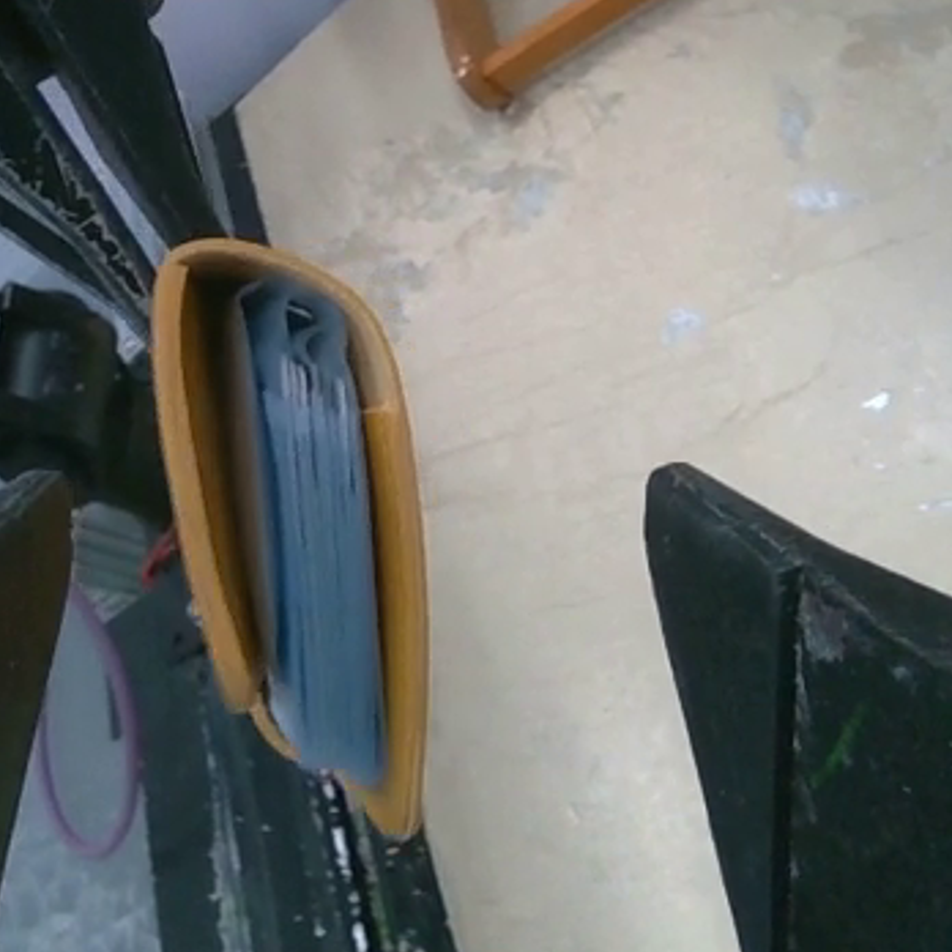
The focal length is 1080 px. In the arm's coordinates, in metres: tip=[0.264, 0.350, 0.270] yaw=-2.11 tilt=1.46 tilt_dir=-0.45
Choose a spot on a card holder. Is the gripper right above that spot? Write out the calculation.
Card holder: pixel (335, 696)
Going straight down, the gripper lands at: (354, 481)
Gap right in the image ≈ -0.008 m
Gap up in the image ≈ -0.028 m
Image right, in the arm's axes = (cos(yaw), sin(yaw)) = (cos(-2.11), sin(-2.11)) = (-0.513, -0.858)
Image up, in the arm's axes = (-sin(yaw), cos(yaw)) = (0.858, -0.513)
Move = gap right * image right + gap up * image up = -0.008 * (-0.513, -0.858) + (-0.028) * (0.858, -0.513) = (-0.020, 0.021) m
New position = tip + move = (0.264, 0.350) + (-0.020, 0.021) = (0.244, 0.371) m
Length of the move = sqrt((-0.020)^2 + 0.021^2) = 0.029 m
Lined up (within 0.02 m)? 0.029 >= 0.02, so no
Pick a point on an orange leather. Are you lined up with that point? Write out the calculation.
Orange leather: pixel (201, 272)
Going straight down, the gripper lands at: (354, 481)
Gap right in the image ≈ -0.003 m
Gap up in the image ≈ 0.021 m
Image right, in the arm's axes = (cos(yaw), sin(yaw)) = (cos(-2.11), sin(-2.11)) = (-0.513, -0.858)
Image up, in the arm's axes = (-sin(yaw), cos(yaw)) = (0.858, -0.513)
Move = gap right * image right + gap up * image up = -0.003 * (-0.513, -0.858) + 0.021 * (0.858, -0.513) = (0.020, -0.008) m
New position = tip + move = (0.264, 0.350) + (0.020, -0.008) = (0.284, 0.342) m
Length of the move = sqrt(0.020^2 + (-0.008)^2) = 0.022 m
Lined up (within 0.02 m)? 0.022 >= 0.02, so no
